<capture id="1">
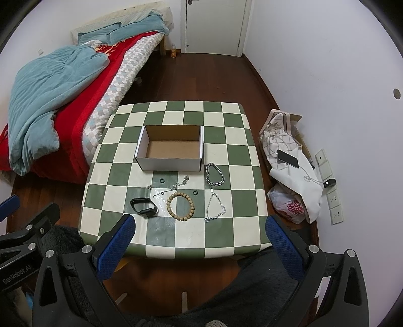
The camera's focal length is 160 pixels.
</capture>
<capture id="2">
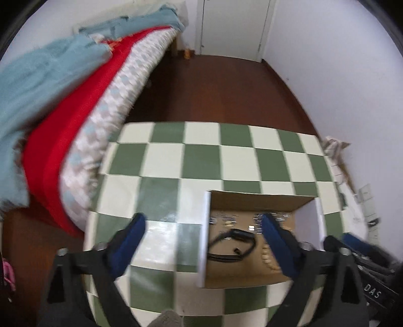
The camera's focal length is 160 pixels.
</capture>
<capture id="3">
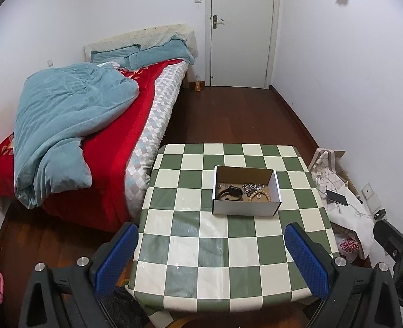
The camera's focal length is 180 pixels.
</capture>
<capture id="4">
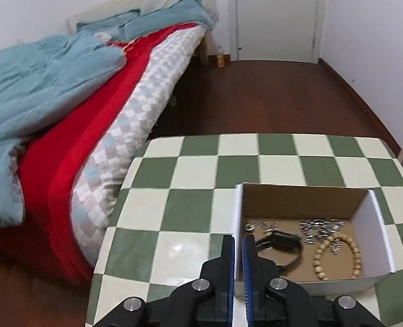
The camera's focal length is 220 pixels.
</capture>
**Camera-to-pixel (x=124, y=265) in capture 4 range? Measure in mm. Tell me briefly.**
Pixel (x=124, y=265) in capture 4 is at a depth of 278 mm.

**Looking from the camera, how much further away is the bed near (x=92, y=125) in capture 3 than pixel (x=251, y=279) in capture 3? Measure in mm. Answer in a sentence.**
With pixel (x=251, y=279) in capture 3 set to zero depth, the bed near (x=92, y=125) in capture 3 sits at 309 mm.

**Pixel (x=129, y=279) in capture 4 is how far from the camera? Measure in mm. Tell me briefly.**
The depth at pixel (x=129, y=279) in capture 4 is 261 mm.

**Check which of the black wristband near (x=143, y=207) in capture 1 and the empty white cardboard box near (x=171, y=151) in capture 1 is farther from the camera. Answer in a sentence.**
Ranking the black wristband near (x=143, y=207) in capture 1 and the empty white cardboard box near (x=171, y=151) in capture 1 by depth, the farther comes out as the empty white cardboard box.

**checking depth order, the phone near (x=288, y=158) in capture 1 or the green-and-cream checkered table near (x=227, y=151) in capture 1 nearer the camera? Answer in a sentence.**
Depth-wise, of the phone near (x=288, y=158) in capture 1 and the green-and-cream checkered table near (x=227, y=151) in capture 1, the nearer is the green-and-cream checkered table.

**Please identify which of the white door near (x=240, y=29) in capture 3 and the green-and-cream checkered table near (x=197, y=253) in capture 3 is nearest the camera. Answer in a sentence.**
Measured from the camera, the closer of the white door near (x=240, y=29) in capture 3 and the green-and-cream checkered table near (x=197, y=253) in capture 3 is the green-and-cream checkered table.

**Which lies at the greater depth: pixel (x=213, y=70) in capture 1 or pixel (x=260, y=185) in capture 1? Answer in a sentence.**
In terms of distance to the camera, between pixel (x=213, y=70) in capture 1 and pixel (x=260, y=185) in capture 1 the larger belongs to pixel (x=213, y=70) in capture 1.

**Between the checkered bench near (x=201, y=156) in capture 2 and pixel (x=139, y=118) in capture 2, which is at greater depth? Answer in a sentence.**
Of the checkered bench near (x=201, y=156) in capture 2 and pixel (x=139, y=118) in capture 2, the one farther from the camera is pixel (x=139, y=118) in capture 2.

